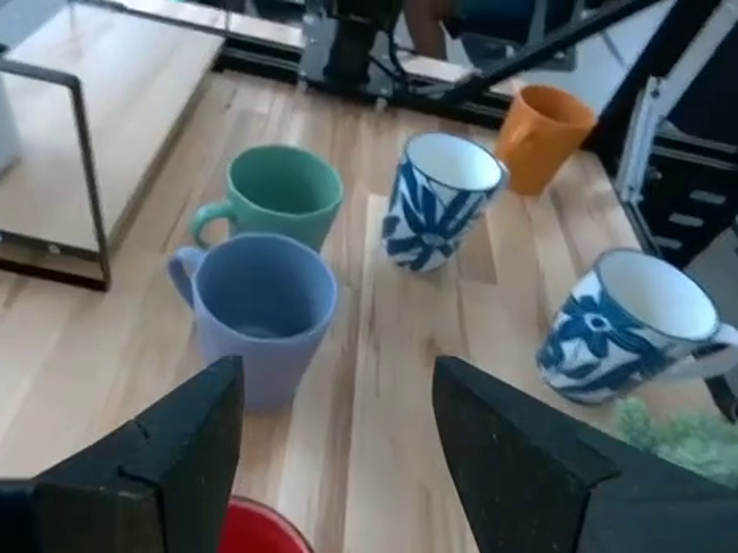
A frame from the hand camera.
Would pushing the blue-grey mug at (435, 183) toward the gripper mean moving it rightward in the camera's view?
no
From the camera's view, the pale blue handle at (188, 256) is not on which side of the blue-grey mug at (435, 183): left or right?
right
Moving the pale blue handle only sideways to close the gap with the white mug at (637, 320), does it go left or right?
right
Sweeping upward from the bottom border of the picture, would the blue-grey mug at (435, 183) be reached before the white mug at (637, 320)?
no
